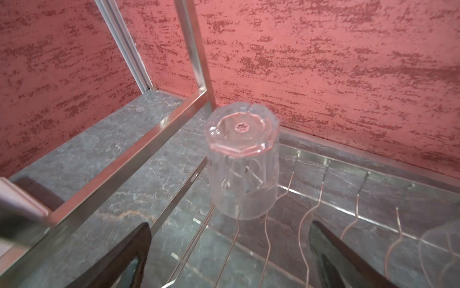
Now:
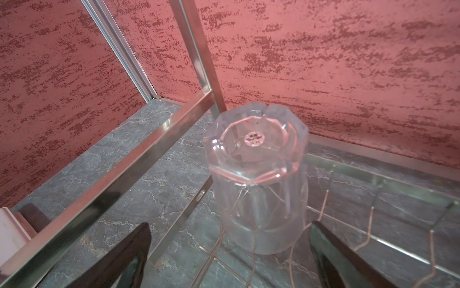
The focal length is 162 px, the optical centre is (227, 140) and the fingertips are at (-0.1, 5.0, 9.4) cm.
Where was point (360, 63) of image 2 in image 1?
[328, 74]
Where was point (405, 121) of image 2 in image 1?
[358, 120]
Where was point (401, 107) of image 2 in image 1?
[355, 109]
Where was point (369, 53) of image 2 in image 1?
[334, 67]
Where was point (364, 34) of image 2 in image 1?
[330, 53]
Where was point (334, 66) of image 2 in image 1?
[310, 74]
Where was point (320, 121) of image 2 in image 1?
[298, 118]
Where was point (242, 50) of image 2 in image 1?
[239, 53]
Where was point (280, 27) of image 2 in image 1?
[271, 39]
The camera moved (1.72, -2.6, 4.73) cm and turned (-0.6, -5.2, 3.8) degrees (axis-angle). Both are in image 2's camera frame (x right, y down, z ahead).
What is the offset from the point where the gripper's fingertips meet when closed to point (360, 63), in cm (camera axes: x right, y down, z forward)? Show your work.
Same point in image 1: (328, 74)
Lens distortion: small
Without the rotation = (328, 74) rotated by (0.6, 5.2, -3.8) degrees = (345, 60)
Parallax in x = 345 - 360 = -15 px
Pixels from centre = 345 - 227 = 118 px
Depth = (focal length × move right - pixels from centre × move ahead) / parallax = (162 × 1.72 - 118 × 4.73) / (-15) = (278.64 - 558.14) / (-15) = -279.5 / (-15) = 18.6 cm
Right of the camera ≈ 15.4 cm
Down from the camera ≈ -8.2 cm
Offset = (right, down, depth) - fingertips = (15.4, -8.2, 18.6) - (-0.1, 5.0, 9.4) = (15.5, -13.2, 9.2) cm
Between the fingers? no
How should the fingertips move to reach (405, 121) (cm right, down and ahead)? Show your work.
Same point in image 1: (358, 120)
Lens distortion: small
Without the rotation = (358, 120) rotated by (0.6, 5.2, -3.8) degrees = (383, 107)
Parallax in x = 383 - 405 = -22 px
Pixels from centre = 383 - 227 = 156 px
Depth = (focal length × move right - pixels from centre × move ahead) / parallax = (162 × 1.72 - 156 × 4.73) / (-22) = (278.64 - 737.88) / (-22) = -459.24 / (-22) = 20.9 cm
Right of the camera ≈ 23.1 cm
Down from the camera ≈ -2.3 cm
Offset = (right, down, depth) - fingertips = (23.1, -2.3, 20.9) - (-0.1, 5.0, 9.4) = (23.2, -7.3, 11.5) cm
Between the fingers? no
